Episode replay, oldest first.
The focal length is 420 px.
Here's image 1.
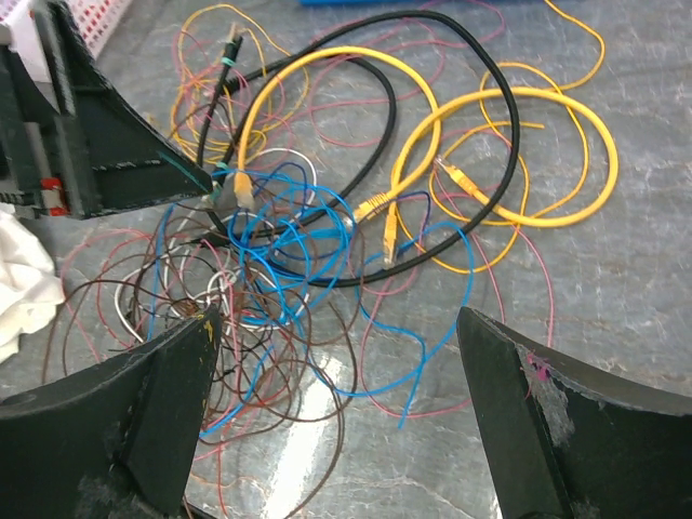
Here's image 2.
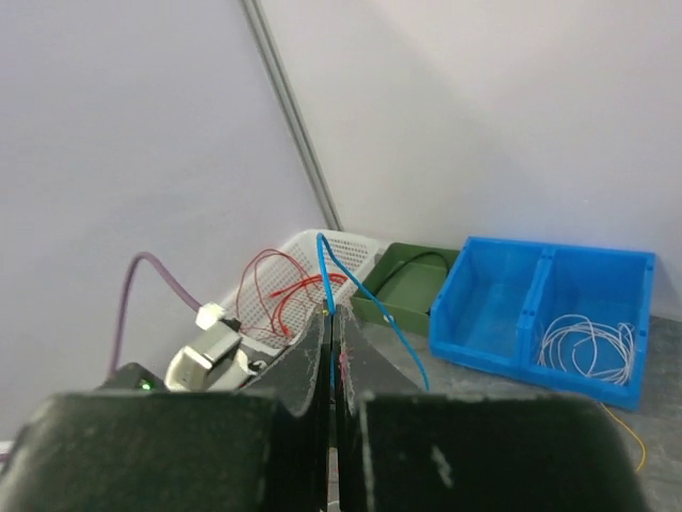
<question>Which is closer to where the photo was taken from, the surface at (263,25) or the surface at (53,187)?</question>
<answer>The surface at (53,187).</answer>
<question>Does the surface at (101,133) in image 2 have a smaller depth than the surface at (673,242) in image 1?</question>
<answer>Nope.</answer>
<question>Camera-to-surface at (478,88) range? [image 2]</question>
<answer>26.4 in.</answer>
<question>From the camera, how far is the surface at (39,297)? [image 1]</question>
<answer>14.7 in.</answer>
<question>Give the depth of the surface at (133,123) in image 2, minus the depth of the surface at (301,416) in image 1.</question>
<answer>16.7 in.</answer>
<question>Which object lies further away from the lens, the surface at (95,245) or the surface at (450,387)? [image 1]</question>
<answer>The surface at (95,245).</answer>
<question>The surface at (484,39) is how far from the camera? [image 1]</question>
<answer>15.2 in.</answer>
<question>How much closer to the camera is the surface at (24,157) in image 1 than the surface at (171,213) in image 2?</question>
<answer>23.8 in.</answer>
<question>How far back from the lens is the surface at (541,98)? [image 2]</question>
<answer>24.4 in.</answer>
